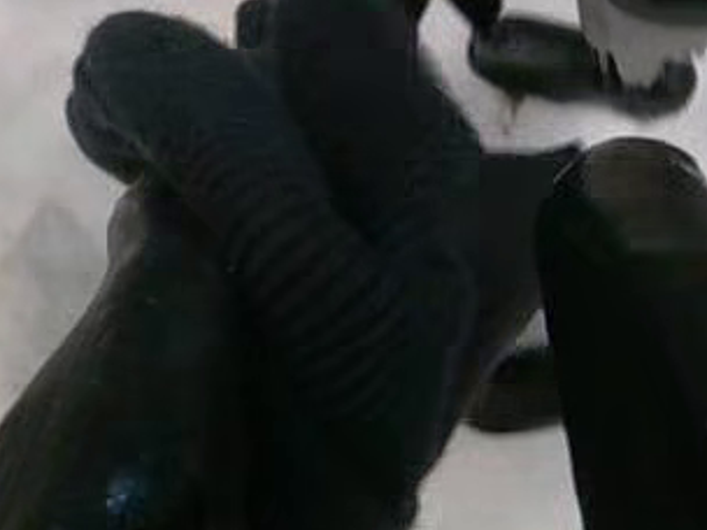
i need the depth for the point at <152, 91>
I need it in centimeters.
The point at <152, 91> sits about 7.8 centimeters away.
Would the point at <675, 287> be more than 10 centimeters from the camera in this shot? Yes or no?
No
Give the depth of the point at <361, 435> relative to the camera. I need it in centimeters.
7.4 centimeters, roughly.
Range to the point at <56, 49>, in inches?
The point at <56, 49> sits about 30.6 inches away.
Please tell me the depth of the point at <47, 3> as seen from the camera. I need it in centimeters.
Roughly 77.6 centimeters from the viewpoint.
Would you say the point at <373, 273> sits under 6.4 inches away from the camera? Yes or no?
Yes
